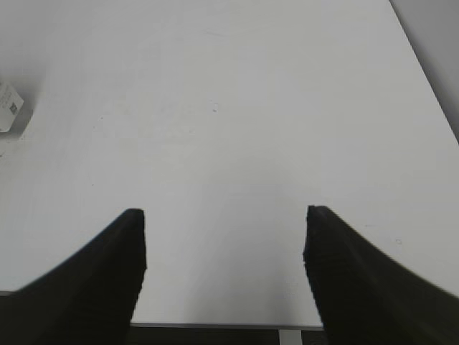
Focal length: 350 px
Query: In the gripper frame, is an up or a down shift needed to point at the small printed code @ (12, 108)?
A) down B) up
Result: A)
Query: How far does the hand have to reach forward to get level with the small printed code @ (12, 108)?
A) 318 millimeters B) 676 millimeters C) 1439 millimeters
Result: A)
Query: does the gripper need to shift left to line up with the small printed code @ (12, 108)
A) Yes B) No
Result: A)
